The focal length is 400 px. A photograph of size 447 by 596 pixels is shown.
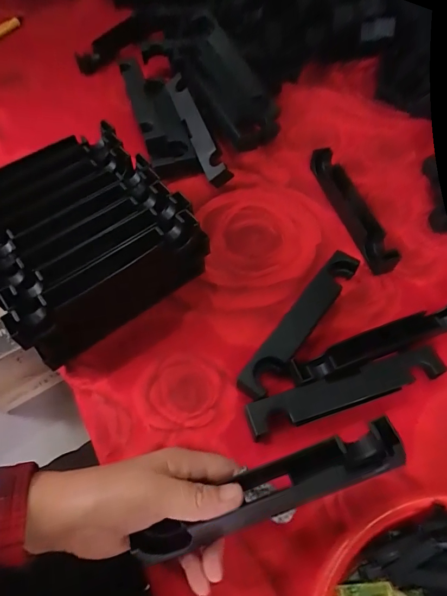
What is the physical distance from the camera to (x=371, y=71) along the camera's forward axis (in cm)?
72.3

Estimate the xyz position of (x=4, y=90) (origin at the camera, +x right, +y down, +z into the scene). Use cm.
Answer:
(-36.0, -34.0, 65.0)

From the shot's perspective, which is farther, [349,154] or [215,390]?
[349,154]

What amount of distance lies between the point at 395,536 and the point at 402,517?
15 mm

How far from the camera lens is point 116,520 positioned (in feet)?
0.840

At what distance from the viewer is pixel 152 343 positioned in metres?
0.411

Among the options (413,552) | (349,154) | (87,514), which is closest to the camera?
(87,514)

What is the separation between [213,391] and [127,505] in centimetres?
14.6

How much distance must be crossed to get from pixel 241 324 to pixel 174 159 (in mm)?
258

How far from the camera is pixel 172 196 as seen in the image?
1.358ft

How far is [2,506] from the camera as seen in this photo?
256 millimetres

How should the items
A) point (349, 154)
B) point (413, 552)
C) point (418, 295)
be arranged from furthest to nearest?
point (349, 154) → point (418, 295) → point (413, 552)

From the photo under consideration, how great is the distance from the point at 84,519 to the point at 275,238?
36.4 cm

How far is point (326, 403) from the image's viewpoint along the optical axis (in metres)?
0.361

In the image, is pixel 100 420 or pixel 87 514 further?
pixel 100 420

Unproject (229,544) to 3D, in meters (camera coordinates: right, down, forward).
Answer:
(0.005, 0.198, 0.318)

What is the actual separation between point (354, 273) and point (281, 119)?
31.6 centimetres

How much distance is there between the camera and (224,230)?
50.8cm

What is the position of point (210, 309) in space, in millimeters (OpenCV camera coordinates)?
(-14, 13, 434)

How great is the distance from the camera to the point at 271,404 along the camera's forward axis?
1.167 ft

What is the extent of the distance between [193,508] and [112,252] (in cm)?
23.2

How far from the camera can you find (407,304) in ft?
1.475

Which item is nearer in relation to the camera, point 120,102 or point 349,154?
point 349,154
